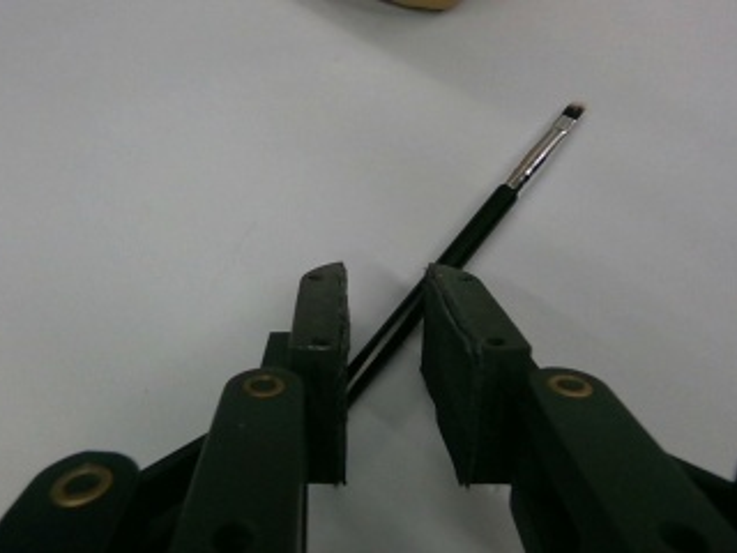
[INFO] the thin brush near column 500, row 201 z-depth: 13 centimeters
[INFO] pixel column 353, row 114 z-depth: 14 centimeters
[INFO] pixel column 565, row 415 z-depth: 6 centimeters
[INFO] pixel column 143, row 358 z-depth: 11 centimeters
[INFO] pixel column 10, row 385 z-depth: 10 centimeters
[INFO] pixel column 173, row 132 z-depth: 13 centimeters
